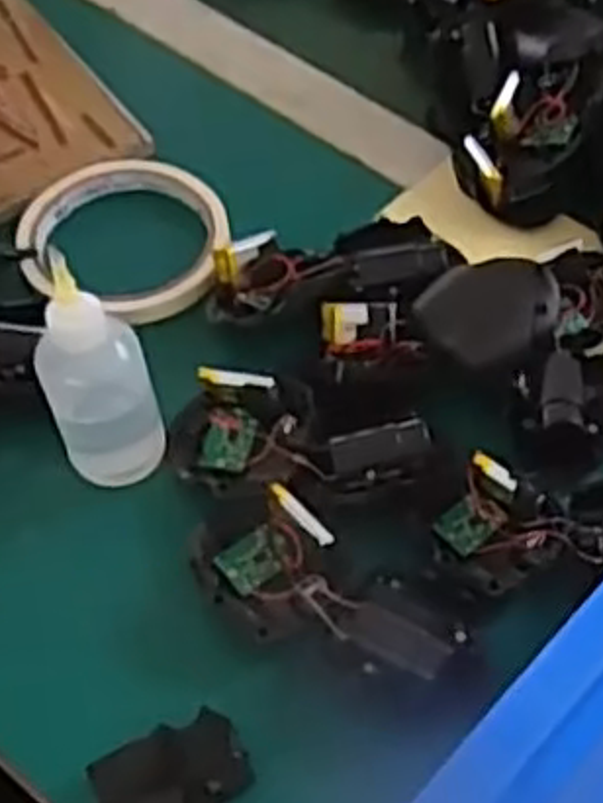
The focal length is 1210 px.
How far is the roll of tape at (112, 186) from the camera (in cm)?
54.0
